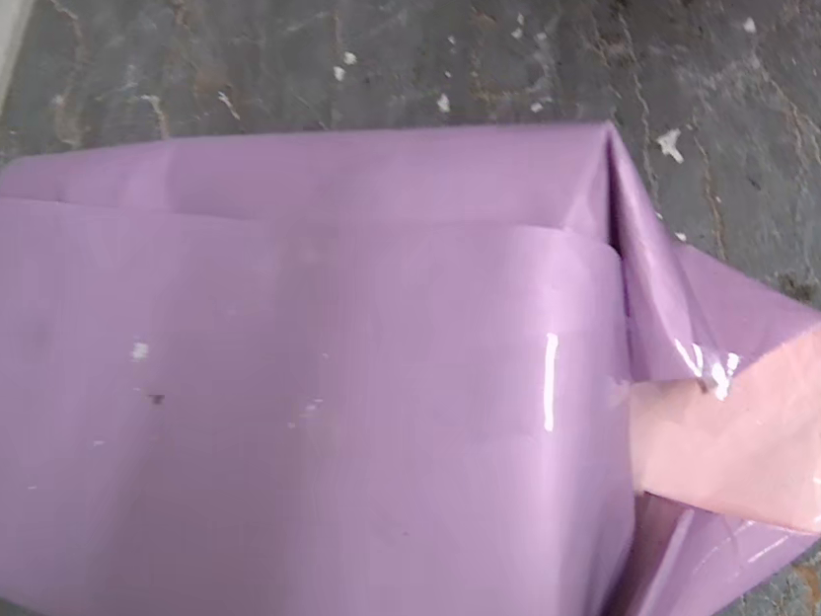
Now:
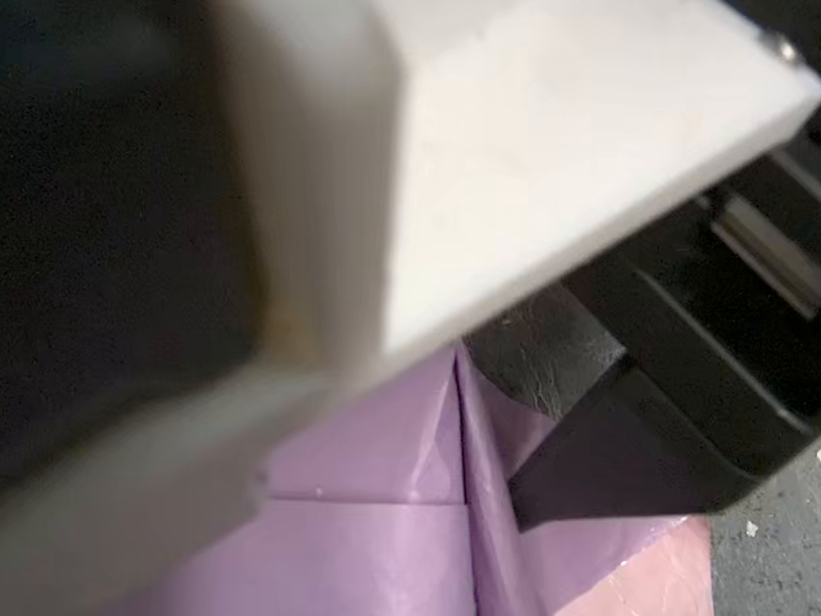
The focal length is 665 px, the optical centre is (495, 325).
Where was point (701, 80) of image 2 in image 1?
out of view
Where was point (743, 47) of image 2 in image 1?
out of view
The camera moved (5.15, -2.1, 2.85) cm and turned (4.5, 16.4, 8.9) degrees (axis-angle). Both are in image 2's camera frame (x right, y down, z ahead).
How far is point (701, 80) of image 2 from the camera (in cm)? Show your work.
Same point in image 1: out of view, so can't triangulate
Estimated depth ≈ 6.7 cm
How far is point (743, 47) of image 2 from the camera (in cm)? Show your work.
Same point in image 1: out of view, so can't triangulate
Estimated depth ≈ 7.0 cm
